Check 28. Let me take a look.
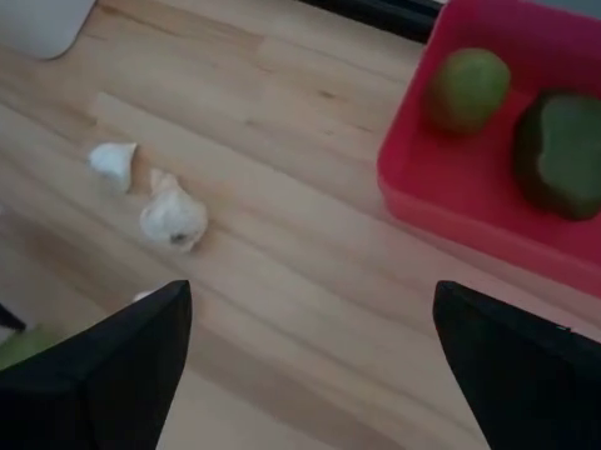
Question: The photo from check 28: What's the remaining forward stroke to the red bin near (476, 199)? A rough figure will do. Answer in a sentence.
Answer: The red bin near (476, 199) lies ahead of the gripper tips, along the gripper axis, by 15 cm.

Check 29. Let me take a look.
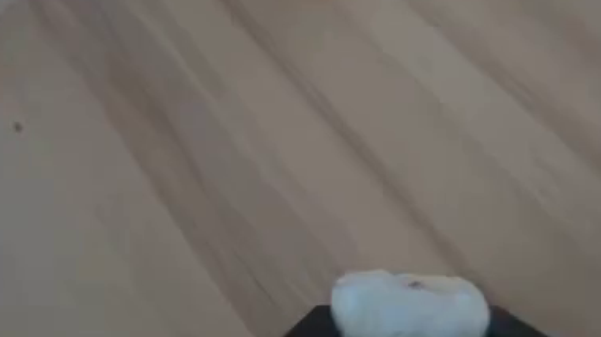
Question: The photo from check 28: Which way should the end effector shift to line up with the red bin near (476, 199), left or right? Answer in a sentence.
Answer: The side of the gripper that the red bin near (476, 199) is on is the right.

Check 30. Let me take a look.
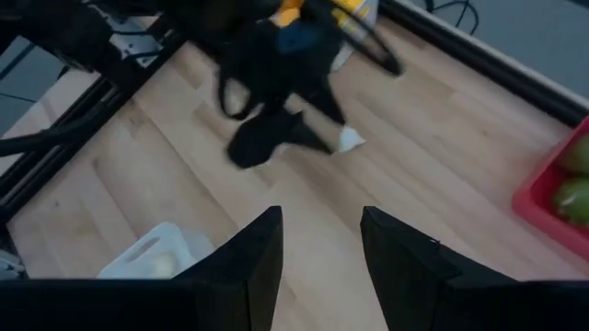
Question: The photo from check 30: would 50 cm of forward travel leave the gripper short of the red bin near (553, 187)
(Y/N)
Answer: N

